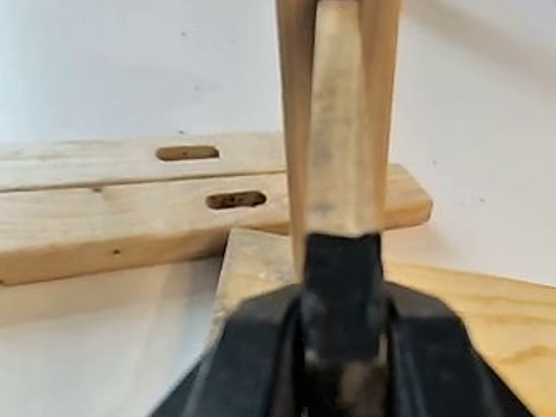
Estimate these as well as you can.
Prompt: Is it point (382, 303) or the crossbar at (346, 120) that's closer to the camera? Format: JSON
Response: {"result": "point (382, 303)"}

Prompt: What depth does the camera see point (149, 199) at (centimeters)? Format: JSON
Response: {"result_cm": 24.5}

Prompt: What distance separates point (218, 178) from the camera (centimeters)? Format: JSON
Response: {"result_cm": 26.3}

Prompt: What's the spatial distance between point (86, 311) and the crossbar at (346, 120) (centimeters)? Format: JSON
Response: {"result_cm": 15.6}

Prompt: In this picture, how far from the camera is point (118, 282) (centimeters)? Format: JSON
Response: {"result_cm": 22.5}

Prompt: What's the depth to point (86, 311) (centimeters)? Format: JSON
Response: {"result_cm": 21.3}

